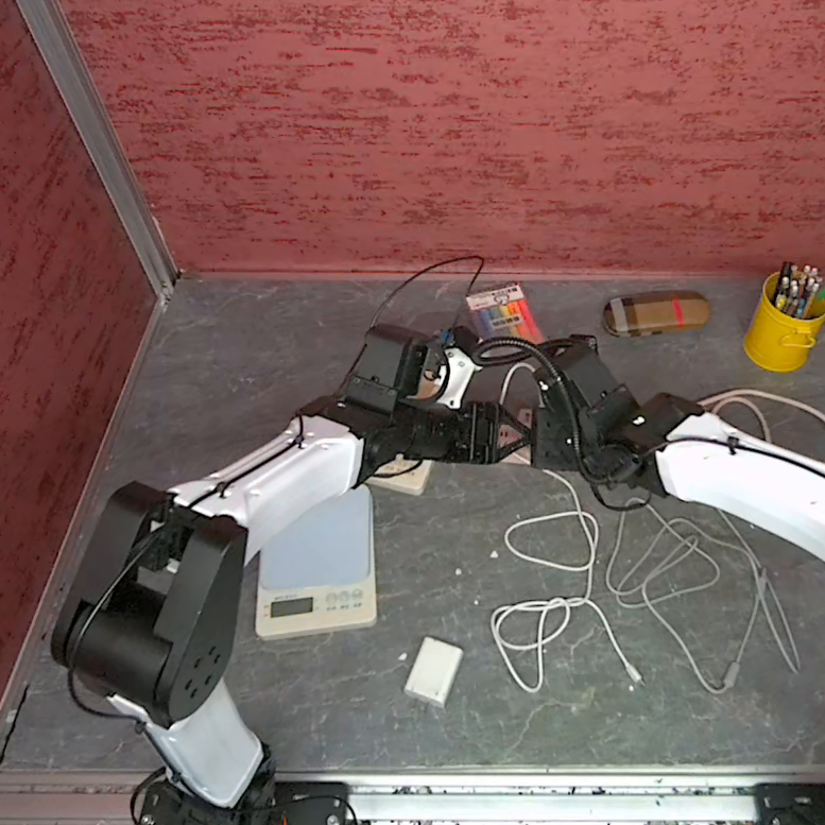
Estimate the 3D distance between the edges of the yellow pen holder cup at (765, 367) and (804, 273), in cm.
17.6
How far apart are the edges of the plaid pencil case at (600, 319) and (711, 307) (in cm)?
17.6
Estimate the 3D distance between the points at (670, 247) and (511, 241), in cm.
25.4
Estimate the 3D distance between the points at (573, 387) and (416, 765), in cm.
43.2
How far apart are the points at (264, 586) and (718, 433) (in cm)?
55.9
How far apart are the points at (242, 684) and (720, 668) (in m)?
0.527
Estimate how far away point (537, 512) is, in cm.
97.7
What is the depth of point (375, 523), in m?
0.960
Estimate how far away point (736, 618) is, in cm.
89.3
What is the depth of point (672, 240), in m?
1.196
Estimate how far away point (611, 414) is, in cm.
70.7
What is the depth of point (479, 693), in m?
0.838
